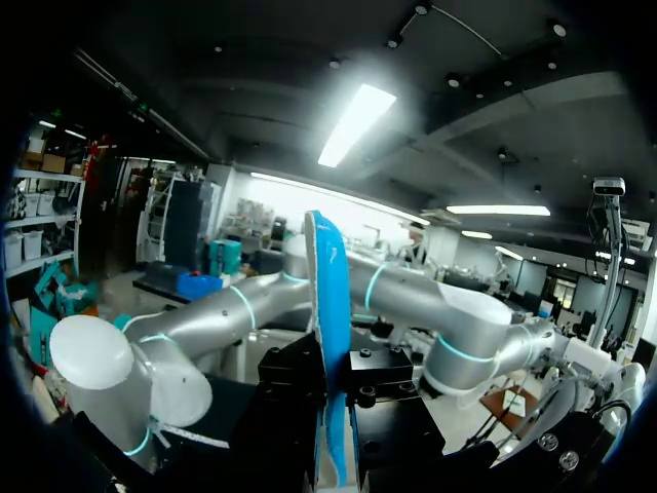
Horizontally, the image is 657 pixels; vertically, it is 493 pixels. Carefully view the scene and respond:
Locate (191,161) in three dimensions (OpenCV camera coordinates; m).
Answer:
(-3.532, -2.232, 4.167)

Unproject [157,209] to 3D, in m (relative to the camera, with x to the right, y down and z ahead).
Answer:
(-3.531, -0.862, 3.201)

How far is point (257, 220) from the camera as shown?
15.736 feet

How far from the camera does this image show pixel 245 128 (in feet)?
11.83

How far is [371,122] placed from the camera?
1854mm

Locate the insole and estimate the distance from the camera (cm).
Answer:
(329, 350), 8.4 cm

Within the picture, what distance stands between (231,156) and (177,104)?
2.17 meters

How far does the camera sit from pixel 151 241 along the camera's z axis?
3.12 metres

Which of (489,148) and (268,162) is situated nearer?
(489,148)

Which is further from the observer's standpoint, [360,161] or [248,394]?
[360,161]

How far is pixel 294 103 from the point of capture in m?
2.54

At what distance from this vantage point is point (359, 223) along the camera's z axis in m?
5.16

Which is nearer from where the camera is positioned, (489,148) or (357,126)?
(357,126)

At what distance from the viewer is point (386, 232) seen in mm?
5188

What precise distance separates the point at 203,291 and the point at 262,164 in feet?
13.37

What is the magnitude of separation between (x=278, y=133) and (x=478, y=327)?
14.040ft

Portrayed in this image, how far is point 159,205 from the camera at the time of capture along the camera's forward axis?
10.331 feet

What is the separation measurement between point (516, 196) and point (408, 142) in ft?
6.86
